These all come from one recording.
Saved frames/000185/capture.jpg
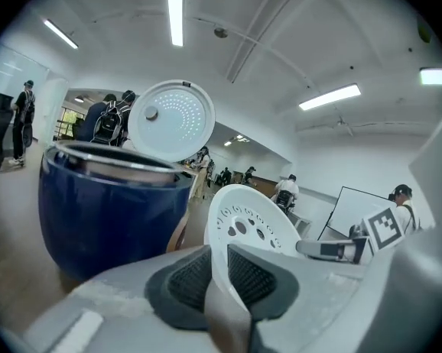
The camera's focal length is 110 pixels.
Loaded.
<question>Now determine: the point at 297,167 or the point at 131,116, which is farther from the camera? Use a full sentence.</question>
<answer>From the camera's viewpoint, the farther of the point at 297,167 and the point at 131,116 is the point at 297,167.</answer>
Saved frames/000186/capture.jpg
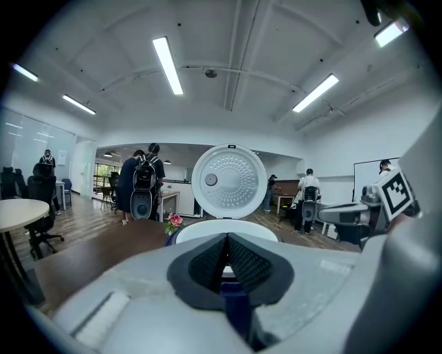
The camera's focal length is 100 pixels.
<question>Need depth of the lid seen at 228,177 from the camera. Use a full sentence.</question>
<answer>The camera is separated from the lid seen at 228,177 by 0.372 m.</answer>
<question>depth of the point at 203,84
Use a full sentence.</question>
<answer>The camera is separated from the point at 203,84 by 2.017 m.</answer>
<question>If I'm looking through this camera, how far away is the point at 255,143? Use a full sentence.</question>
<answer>In this image, the depth of the point at 255,143 is roughly 3.354 m.</answer>
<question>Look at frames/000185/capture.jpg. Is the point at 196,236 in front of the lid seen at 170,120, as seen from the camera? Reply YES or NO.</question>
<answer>NO</answer>
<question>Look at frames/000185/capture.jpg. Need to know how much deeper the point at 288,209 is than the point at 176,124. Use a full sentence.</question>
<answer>The point at 288,209 is farther from the camera than the point at 176,124 by 1.905 m.</answer>
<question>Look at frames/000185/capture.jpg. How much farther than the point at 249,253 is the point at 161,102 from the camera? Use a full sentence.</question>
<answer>The depth of the point at 161,102 exceeds that of the point at 249,253 by 0.222 m.</answer>
